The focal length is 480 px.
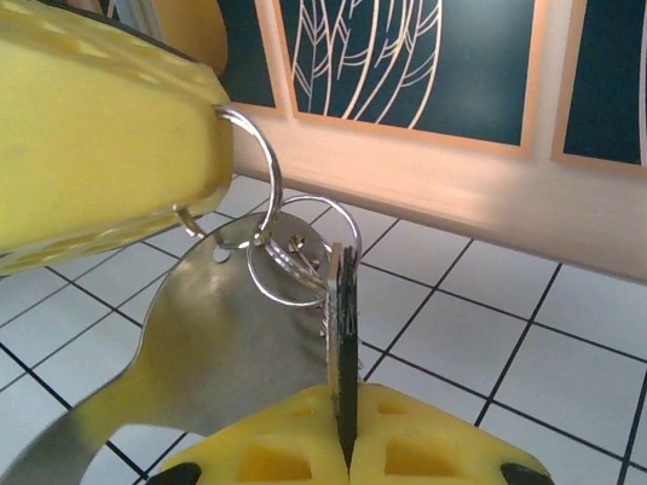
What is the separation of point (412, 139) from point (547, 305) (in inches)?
9.61

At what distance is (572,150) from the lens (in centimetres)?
46.4

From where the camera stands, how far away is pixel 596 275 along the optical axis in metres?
0.481

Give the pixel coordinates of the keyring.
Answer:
(212, 354)

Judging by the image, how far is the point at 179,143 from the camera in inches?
2.90

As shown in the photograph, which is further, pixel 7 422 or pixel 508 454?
pixel 7 422

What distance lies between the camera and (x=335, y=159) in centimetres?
66.8

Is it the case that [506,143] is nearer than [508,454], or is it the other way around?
[508,454]

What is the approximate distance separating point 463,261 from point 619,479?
0.257 metres

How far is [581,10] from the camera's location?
39.7 cm

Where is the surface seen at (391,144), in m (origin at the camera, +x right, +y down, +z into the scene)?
(0.085, -0.123, 0.597)

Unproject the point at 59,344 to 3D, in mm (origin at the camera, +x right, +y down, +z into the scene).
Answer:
(-281, 108, 515)

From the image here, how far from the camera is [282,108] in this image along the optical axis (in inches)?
26.78

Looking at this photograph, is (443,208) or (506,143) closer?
(506,143)

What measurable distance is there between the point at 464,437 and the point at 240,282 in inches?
3.86

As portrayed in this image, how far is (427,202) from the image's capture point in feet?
2.002

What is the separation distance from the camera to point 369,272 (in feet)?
1.768

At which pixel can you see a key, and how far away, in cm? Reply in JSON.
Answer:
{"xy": [345, 329], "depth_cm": 7.4}

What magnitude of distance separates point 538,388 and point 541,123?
0.256 metres
